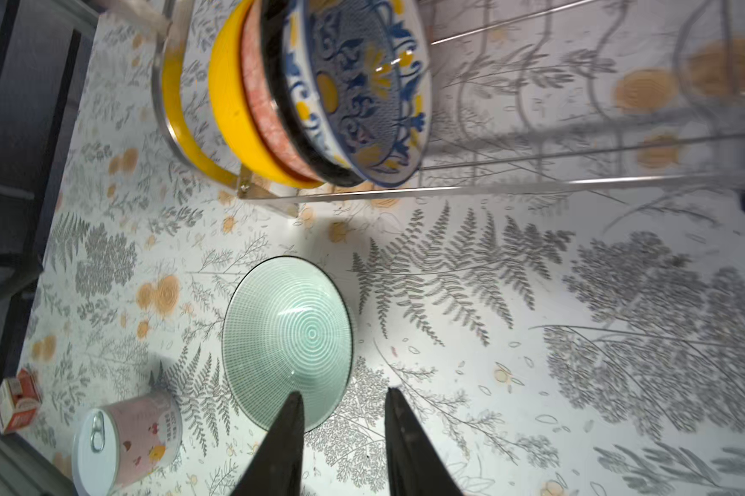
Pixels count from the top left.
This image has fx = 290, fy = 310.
(1) Is the white pull-tab can at (123, 441) most distant from the right or left edge of the photo?
Solution: Right.
(2) Is the strip of image to the left of the white pull-tab can at (123, 441) wider than the strip to its right?
Solution: No.
